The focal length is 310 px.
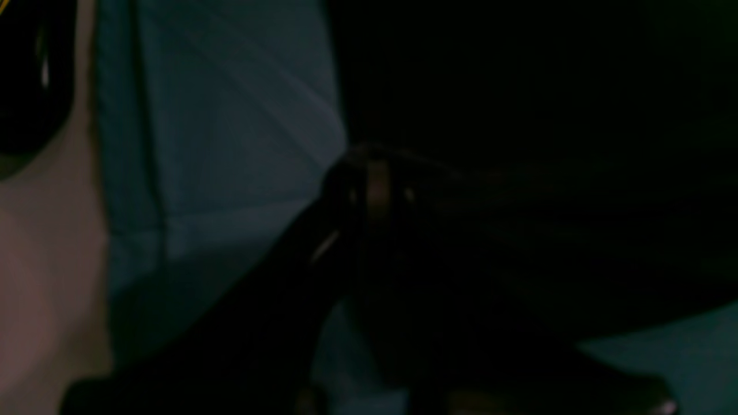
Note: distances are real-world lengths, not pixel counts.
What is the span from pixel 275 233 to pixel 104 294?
0.101 metres

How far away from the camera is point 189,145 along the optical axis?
177 millimetres

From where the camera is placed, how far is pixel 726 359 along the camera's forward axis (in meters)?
0.175

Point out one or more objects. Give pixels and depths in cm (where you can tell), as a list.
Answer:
- teal cloth (230, 143): 17.8 cm
- shirt (548, 173)

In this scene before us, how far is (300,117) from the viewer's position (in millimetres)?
180

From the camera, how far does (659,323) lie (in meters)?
0.172

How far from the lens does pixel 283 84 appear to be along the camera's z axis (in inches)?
7.09

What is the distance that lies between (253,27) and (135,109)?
82mm

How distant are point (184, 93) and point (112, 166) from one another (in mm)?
58

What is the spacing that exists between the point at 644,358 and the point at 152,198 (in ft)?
0.954

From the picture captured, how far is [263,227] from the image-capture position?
0.583ft

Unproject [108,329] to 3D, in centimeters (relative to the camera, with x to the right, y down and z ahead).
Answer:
(-14.9, 6.6, 17.2)

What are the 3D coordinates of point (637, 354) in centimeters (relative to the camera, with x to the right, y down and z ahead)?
(14.6, 8.0, 17.2)

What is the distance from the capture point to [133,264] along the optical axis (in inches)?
6.85

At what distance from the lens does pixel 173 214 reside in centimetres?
17.5
